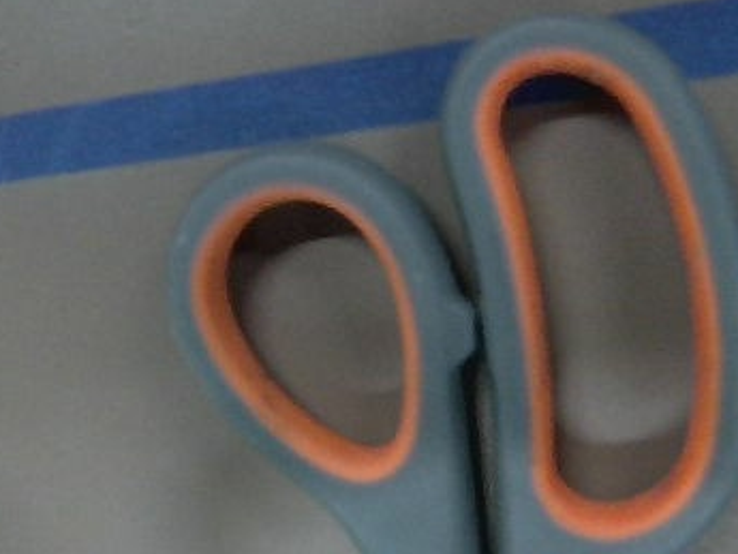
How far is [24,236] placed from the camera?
155 millimetres

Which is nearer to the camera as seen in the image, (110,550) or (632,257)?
(632,257)

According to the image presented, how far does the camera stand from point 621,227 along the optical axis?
0.450ft

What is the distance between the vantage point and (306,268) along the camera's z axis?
0.147 metres

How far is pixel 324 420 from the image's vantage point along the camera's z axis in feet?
0.487

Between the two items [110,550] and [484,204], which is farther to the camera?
[110,550]

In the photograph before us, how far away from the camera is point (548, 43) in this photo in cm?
13.0

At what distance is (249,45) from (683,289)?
2.74 inches

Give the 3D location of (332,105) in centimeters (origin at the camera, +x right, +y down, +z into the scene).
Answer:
(-0.5, -2.4, 14.3)

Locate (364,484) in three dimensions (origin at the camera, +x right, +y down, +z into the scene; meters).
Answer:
(-0.001, 0.030, 0.141)

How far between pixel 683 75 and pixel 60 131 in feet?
0.294

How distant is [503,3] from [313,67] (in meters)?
0.027

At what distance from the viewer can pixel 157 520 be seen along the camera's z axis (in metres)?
0.156

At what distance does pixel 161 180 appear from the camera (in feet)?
0.490

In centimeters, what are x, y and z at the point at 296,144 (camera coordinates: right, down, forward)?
(-1.0, -1.9, 14.3)

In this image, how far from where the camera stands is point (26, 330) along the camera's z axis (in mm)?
157

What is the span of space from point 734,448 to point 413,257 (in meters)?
0.050

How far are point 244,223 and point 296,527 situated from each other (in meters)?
0.048

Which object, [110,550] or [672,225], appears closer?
[672,225]

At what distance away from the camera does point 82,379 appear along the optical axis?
15.6 cm

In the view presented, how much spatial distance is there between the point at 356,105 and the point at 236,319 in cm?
3.6
